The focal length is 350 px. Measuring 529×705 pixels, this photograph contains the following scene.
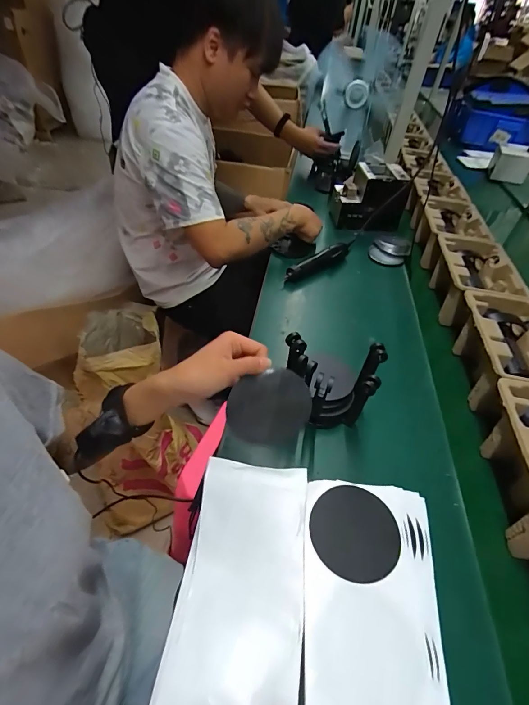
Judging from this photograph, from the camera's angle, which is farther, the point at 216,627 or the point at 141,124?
the point at 141,124

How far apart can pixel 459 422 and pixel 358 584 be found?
374 millimetres

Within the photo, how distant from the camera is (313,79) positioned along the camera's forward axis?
6.231 feet

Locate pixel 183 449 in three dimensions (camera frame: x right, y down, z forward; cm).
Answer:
(-25.4, 30.3, 108.6)

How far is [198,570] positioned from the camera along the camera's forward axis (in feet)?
1.162

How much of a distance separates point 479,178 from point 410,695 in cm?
177.0

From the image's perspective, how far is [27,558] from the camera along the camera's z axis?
239 millimetres

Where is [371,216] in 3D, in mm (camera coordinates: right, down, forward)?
(301, -382, 980)

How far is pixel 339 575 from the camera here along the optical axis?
34.8 centimetres

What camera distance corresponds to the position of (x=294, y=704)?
0.300 m

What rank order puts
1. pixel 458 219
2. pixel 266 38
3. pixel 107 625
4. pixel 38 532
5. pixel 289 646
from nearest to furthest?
pixel 38 532 → pixel 289 646 → pixel 107 625 → pixel 266 38 → pixel 458 219

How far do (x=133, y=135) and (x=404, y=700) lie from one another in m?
0.959

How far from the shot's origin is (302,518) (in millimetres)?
358

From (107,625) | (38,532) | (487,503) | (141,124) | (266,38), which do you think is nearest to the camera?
(38,532)

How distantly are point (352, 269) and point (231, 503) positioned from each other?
0.676m

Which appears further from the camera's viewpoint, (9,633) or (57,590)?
(57,590)

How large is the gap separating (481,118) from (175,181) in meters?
1.761

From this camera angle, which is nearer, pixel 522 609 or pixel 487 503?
pixel 522 609

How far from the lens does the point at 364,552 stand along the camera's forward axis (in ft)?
1.185

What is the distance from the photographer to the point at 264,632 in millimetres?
330

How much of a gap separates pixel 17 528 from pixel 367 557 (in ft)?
1.026

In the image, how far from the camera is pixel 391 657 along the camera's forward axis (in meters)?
0.309

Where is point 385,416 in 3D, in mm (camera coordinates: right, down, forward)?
(211, 112, 605)
